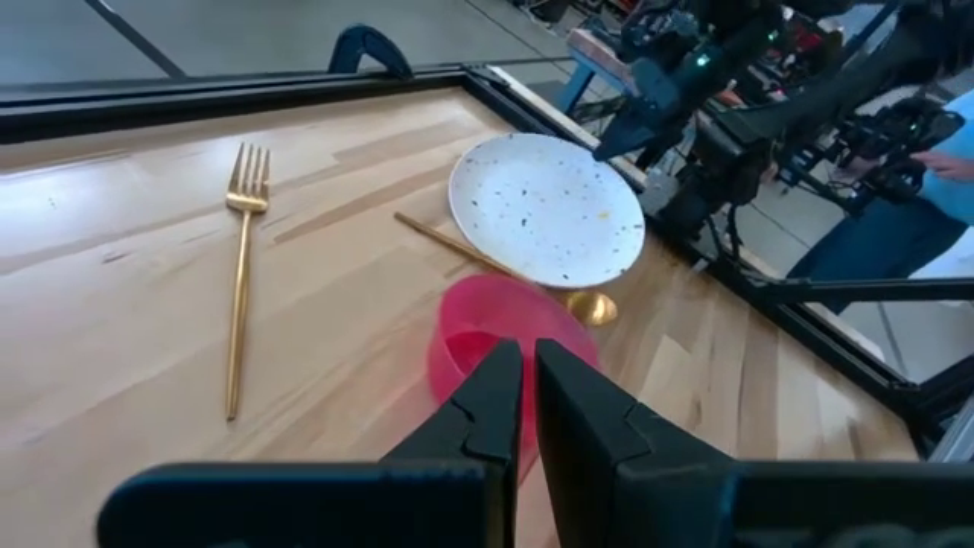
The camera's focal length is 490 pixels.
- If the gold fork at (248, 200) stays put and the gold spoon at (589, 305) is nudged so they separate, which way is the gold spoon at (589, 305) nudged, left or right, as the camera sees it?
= right
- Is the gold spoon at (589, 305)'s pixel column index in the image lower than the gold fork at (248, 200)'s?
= no
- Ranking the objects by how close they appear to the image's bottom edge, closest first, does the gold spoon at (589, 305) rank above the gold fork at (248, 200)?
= yes
